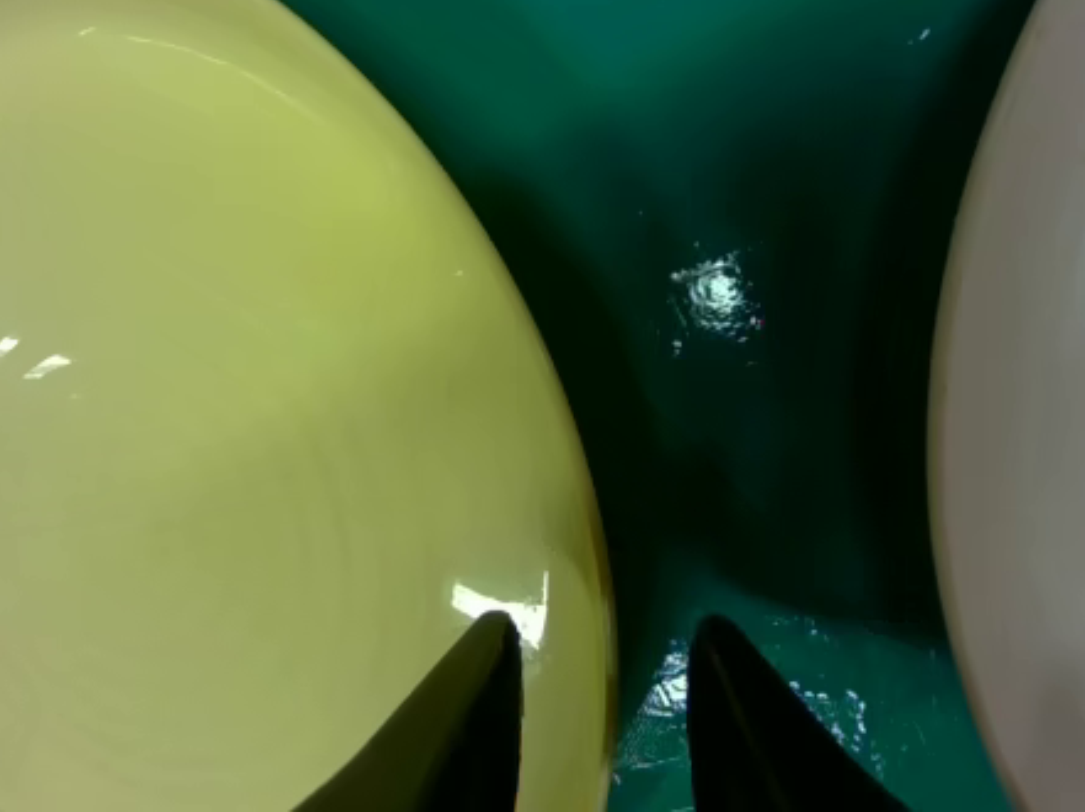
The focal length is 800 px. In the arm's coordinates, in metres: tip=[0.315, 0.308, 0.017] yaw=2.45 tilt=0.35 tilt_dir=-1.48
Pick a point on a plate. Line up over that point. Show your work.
Plate: pixel (141, 370)
Spot straight below the gripper: (634, 588)
Gap right in the picture ≈ -0.081 m
Gap up in the picture ≈ 0.028 m
Picture right, in the arm's axes = (cos(yaw), sin(yaw)) = (cos(2.45), sin(2.45)) = (-0.770, 0.638)
Picture up, in the arm's axes = (-sin(yaw), cos(yaw)) = (-0.638, -0.770)
Move = gap right × picture right + gap up × picture up = -0.081 × (-0.770, 0.638) + 0.028 × (-0.638, -0.770) = (0.045, -0.073) m
Goal = tip + move = (0.315, 0.308) + (0.045, -0.073) = (0.360, 0.235) m
Distance to move = √(0.045² + (-0.073)²) = 0.086 m
Lined up before moving (within 0.02 m)? 0.086 ≥ 0.02, so no
